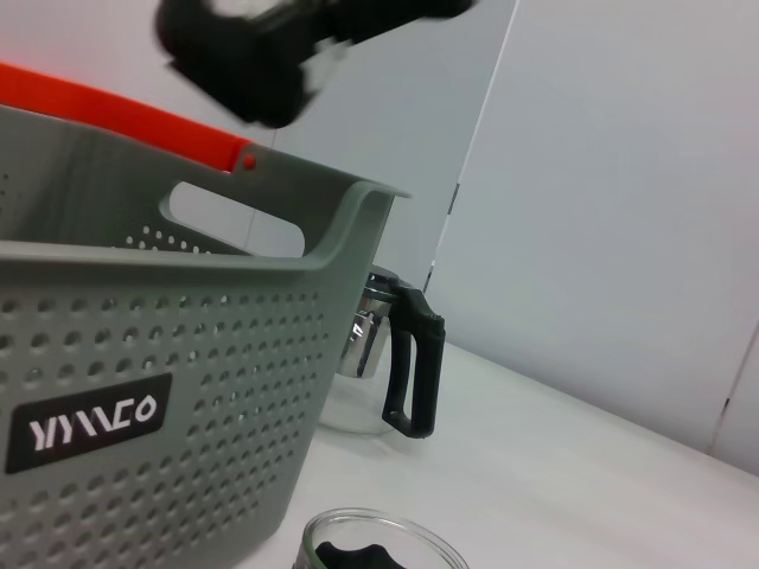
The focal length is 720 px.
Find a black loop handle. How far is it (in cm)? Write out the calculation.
Location: (412, 317)
Endpoints: (409, 436), (419, 291)
Size in pixels = √((419 - 409)² + (436 - 291)²) = 145 px
Actual size ≈ 10.8 cm
Distance = focal length × actual size / size in pixels = 720 × 10.8 / 145 = 53.6 cm
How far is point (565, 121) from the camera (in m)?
0.89
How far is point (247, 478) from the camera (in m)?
0.32
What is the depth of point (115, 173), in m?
0.46
